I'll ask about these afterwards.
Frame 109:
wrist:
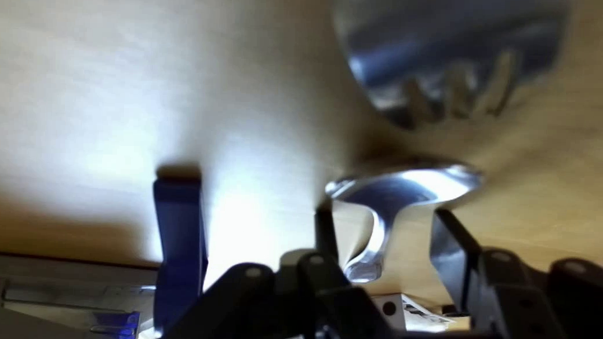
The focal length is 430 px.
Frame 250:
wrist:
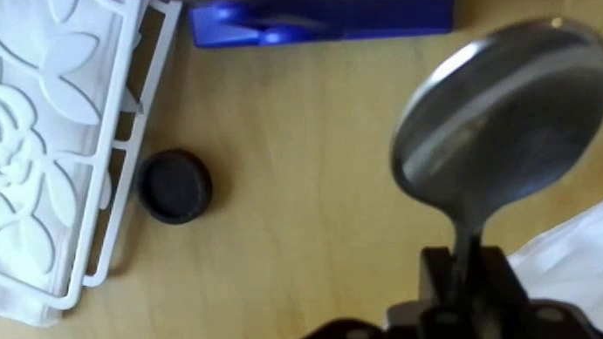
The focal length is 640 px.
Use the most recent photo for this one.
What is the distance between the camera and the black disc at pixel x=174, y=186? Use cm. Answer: 27.4
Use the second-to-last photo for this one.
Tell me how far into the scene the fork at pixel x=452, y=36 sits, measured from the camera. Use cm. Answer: 8.3
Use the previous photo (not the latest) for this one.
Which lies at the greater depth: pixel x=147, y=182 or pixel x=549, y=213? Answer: pixel x=549, y=213
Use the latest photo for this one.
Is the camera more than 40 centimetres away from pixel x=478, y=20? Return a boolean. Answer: False
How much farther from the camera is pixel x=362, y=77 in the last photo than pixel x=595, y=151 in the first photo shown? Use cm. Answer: 13.0
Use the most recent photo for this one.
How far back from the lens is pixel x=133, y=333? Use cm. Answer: 30.5
